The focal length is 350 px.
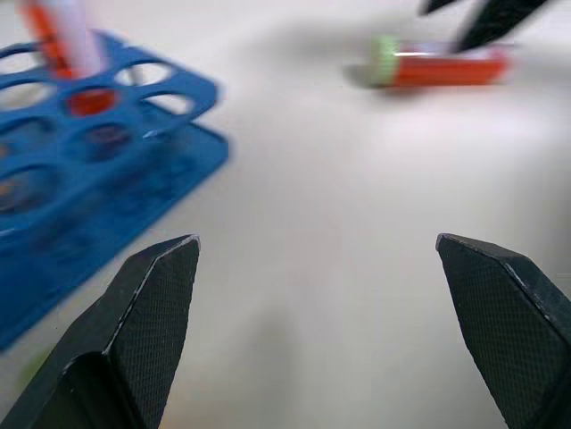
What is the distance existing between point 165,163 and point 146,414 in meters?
0.163

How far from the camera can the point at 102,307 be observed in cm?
6.3

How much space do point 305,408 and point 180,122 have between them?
13.4 centimetres

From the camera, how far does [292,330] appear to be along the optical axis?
0.143m

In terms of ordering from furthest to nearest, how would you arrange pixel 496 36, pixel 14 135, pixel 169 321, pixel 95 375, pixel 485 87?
pixel 485 87
pixel 496 36
pixel 14 135
pixel 169 321
pixel 95 375

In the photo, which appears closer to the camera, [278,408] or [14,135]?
[278,408]

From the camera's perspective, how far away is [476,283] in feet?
0.268

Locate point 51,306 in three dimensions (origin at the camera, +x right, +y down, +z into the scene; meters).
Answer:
(-0.100, 0.039, 0.151)

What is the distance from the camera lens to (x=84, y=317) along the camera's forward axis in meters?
0.062

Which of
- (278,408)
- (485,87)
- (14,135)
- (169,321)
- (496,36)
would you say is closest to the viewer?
(169,321)

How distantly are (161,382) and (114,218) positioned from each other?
0.422 ft

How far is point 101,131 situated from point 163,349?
13.0 cm

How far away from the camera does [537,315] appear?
0.204ft

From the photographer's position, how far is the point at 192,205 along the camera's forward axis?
0.628 feet

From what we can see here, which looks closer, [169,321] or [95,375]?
[95,375]

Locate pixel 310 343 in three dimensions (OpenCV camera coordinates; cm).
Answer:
(1.0, 5.0, 14.0)

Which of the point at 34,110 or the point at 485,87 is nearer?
the point at 34,110

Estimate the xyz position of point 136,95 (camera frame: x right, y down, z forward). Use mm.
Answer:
(-76, -62, 181)

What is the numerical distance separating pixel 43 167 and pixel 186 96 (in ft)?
0.244

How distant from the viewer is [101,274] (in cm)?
16.4

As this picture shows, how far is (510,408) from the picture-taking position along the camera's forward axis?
0.226ft

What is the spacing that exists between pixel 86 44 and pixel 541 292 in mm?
217

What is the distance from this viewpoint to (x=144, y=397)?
2.51 inches
